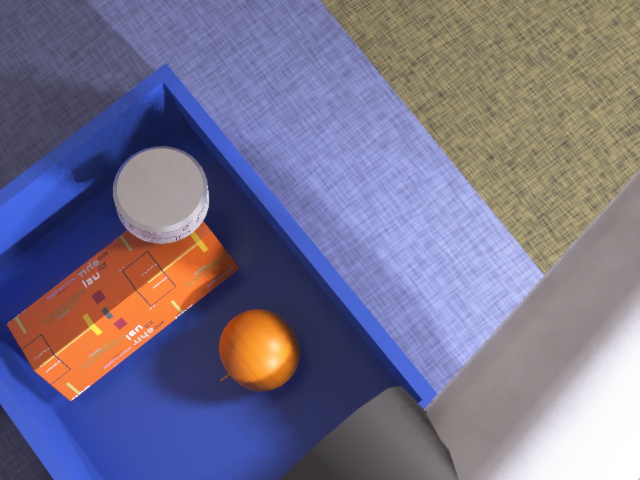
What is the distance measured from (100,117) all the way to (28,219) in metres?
0.129

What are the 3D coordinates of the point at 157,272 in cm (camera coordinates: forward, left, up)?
(113.4, 14.7, -2.9)

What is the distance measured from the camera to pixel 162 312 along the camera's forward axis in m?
1.170

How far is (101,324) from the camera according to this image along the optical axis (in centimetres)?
113.3

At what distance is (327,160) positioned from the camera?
1.238 m

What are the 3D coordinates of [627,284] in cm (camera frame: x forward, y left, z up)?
(49.9, -12.3, -1.8)

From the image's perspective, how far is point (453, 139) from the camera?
1.990m

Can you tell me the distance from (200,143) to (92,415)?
288 mm

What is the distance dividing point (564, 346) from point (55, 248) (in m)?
0.834

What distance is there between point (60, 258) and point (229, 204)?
0.577 feet

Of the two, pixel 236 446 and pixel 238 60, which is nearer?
pixel 236 446

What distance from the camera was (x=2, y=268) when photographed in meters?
1.242

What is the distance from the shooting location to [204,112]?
1.135 m

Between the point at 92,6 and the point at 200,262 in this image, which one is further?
the point at 92,6

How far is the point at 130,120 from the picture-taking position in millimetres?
1166

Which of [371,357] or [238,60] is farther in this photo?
[238,60]

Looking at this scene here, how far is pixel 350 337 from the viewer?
1.189 meters
